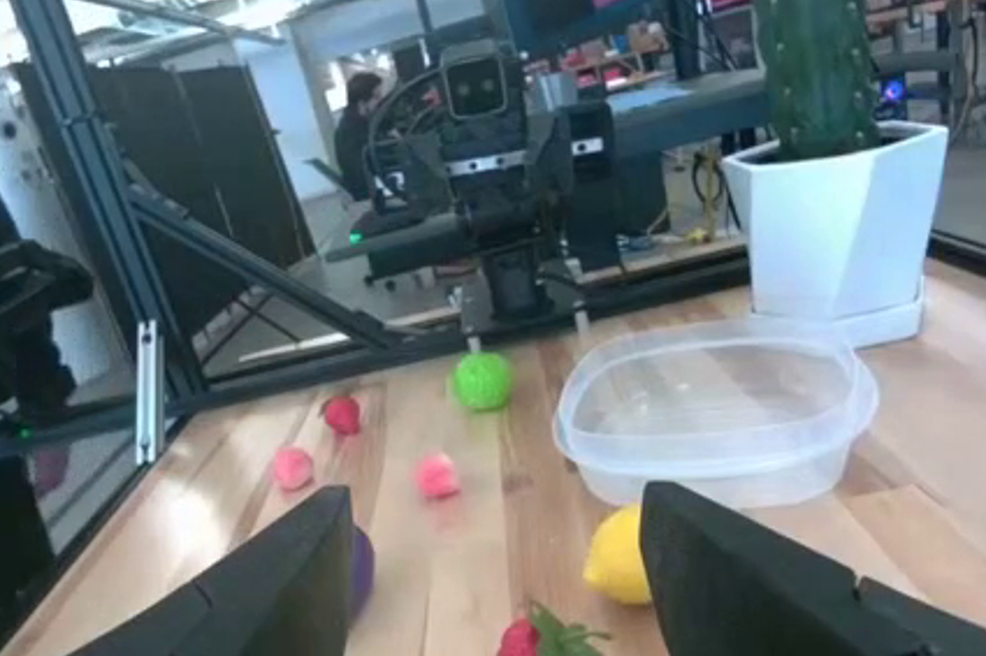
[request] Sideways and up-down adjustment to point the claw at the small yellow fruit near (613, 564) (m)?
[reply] 0.074 m right and 0.144 m down
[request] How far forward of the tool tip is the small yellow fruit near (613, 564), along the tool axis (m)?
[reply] Approx. 0.198 m
